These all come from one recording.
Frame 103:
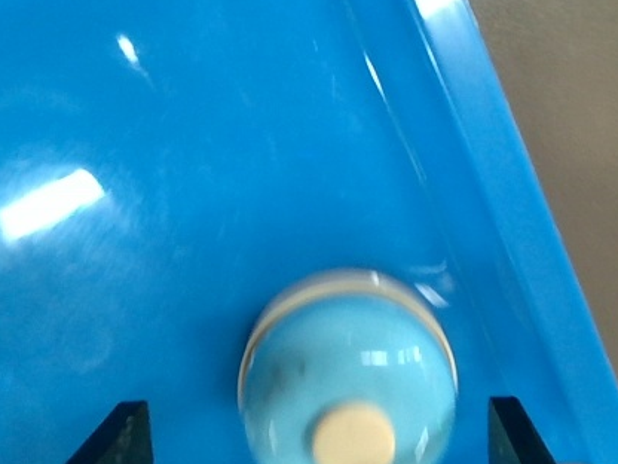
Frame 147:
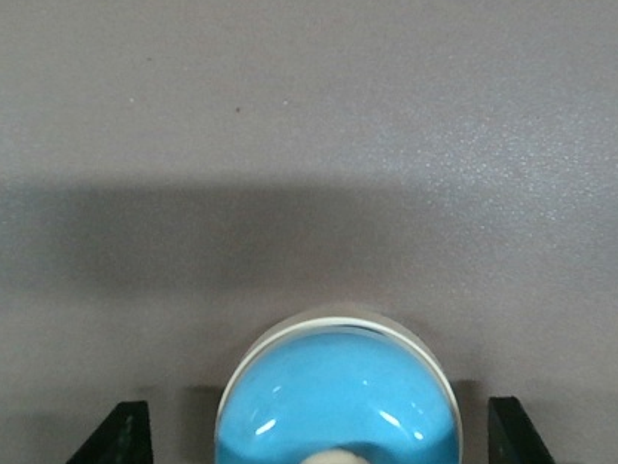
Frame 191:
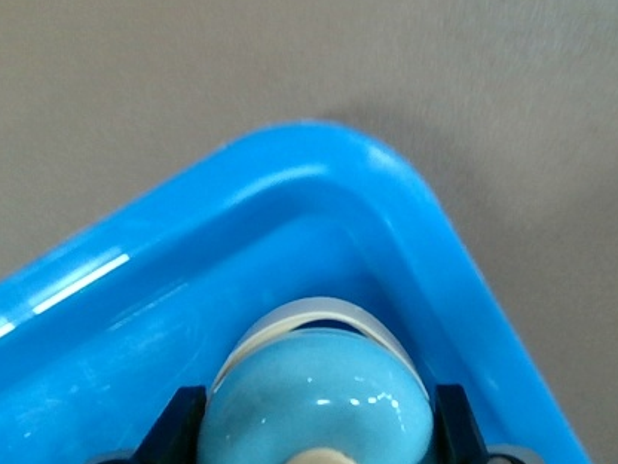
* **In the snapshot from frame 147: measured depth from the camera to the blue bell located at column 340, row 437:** 12.3 centimetres
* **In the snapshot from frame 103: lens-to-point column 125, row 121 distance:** 17.1 centimetres
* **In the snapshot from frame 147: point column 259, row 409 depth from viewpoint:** 13.0 centimetres
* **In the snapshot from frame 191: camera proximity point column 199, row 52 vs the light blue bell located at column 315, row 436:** the light blue bell located at column 315, row 436
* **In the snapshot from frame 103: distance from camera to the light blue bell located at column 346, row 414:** 14.6 centimetres
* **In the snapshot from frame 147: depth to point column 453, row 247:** 15.4 centimetres
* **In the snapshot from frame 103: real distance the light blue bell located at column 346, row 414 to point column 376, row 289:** 3.6 centimetres
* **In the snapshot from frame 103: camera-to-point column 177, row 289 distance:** 17.9 centimetres
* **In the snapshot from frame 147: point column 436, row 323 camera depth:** 15.5 centimetres
